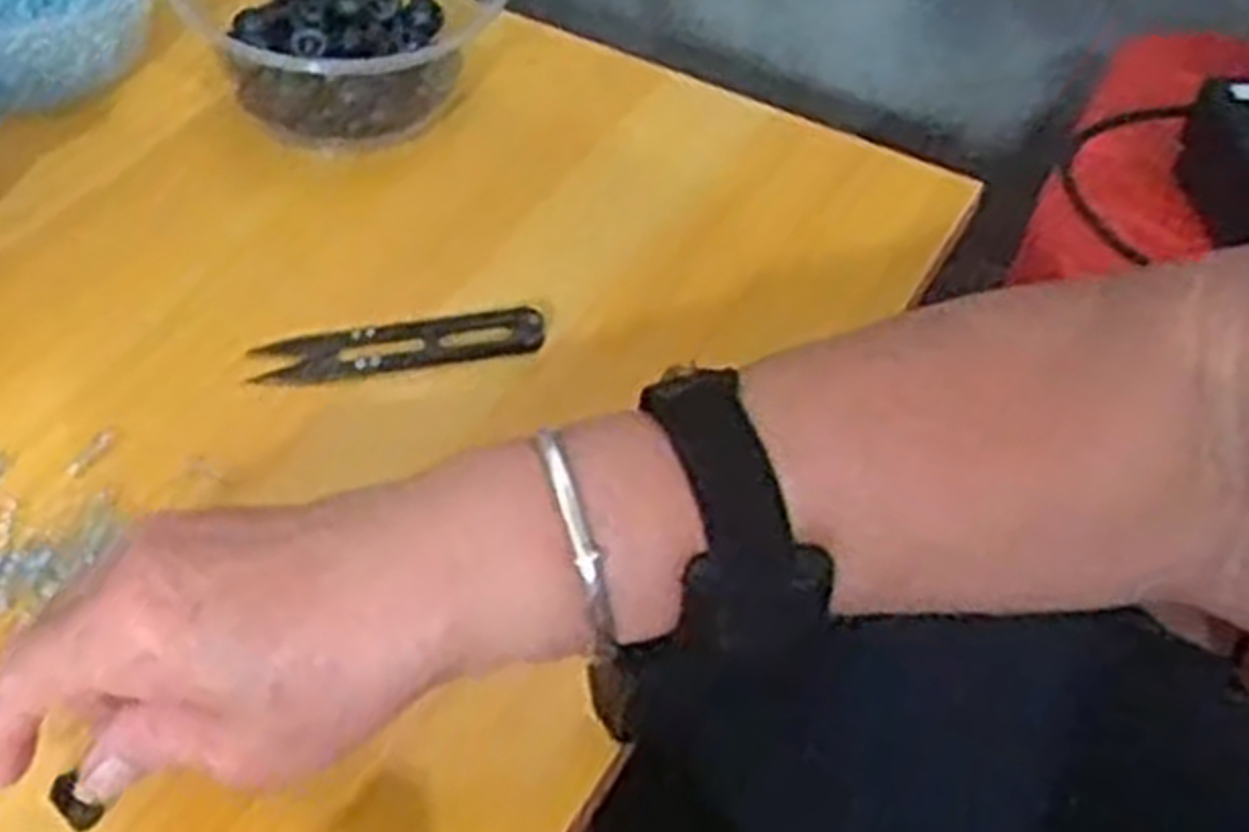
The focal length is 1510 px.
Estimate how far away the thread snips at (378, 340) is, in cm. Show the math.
Edges: (253, 369), (546, 329)
Real size ≈ 10.2 cm
Apparent size = √((546 - 253)² + (369 - 329)²) = 296 px
Distance from the camera = focal length · real size / apparent size = 1510 · 10.2 / 296 = 52.0 cm
